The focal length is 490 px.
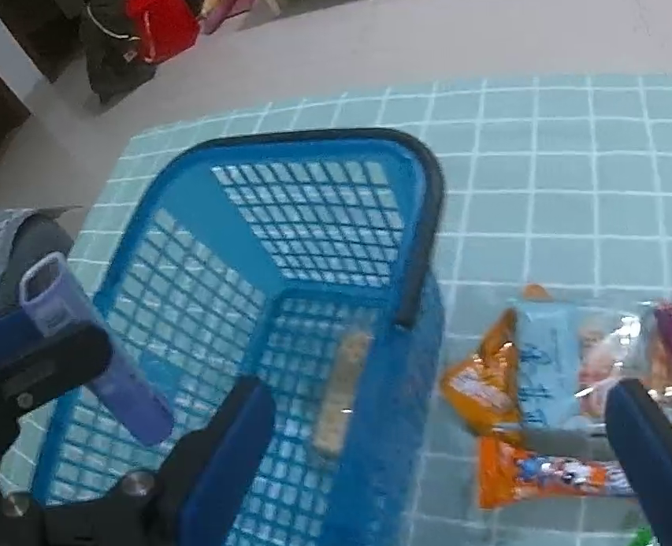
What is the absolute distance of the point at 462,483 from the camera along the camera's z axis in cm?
22.6

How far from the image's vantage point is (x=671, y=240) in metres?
0.236

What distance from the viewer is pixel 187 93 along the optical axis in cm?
149.0

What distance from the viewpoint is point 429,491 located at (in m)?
0.230

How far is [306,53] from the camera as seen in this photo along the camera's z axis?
130.8 centimetres

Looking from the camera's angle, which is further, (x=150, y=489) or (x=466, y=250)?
(x=466, y=250)

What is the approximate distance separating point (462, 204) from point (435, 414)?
140 mm

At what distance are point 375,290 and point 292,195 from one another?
0.086 metres

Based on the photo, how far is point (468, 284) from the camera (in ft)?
0.918

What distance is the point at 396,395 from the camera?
16.4 cm

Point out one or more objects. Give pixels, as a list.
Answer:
- cracker pack [342, 388]

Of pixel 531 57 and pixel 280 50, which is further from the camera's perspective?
pixel 280 50

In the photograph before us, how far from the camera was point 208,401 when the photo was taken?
296mm

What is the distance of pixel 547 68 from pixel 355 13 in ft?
2.195

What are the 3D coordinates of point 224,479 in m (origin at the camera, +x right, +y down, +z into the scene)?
(-0.023, 0.040, 0.088)

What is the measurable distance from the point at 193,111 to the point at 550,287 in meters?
1.382

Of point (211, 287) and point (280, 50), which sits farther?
point (280, 50)

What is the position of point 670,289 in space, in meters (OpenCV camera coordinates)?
(0.185, 0.011, 0.224)
